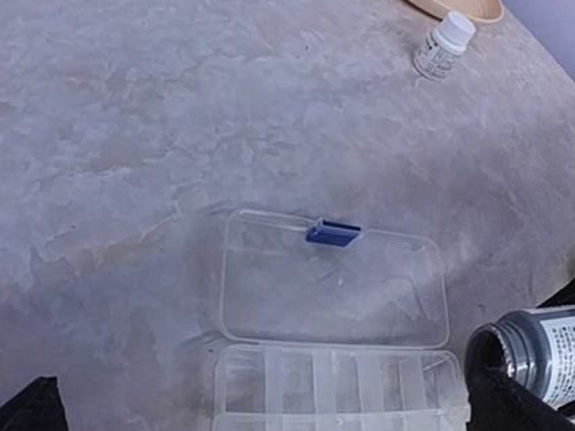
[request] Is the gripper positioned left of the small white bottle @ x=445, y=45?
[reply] Yes.
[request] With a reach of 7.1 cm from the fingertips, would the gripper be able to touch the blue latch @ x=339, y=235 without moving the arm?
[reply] No.
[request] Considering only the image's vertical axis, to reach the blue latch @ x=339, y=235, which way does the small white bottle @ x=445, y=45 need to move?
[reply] Down.
